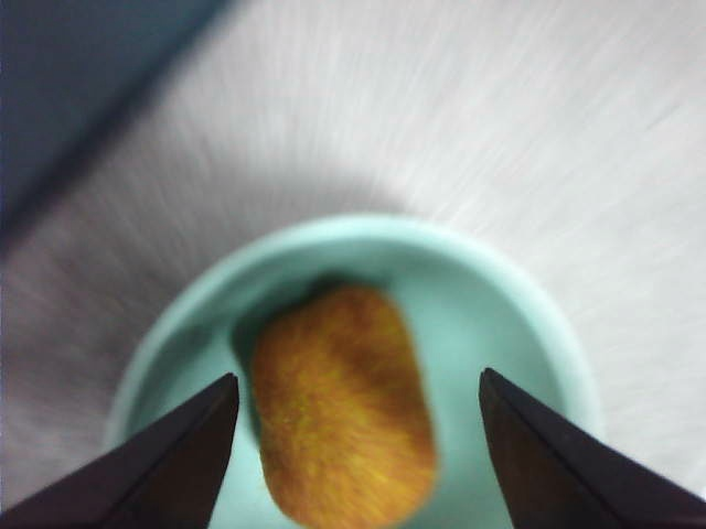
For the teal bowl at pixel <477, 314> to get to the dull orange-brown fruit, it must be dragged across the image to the left.
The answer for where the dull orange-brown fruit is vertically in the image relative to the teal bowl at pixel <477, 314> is down.
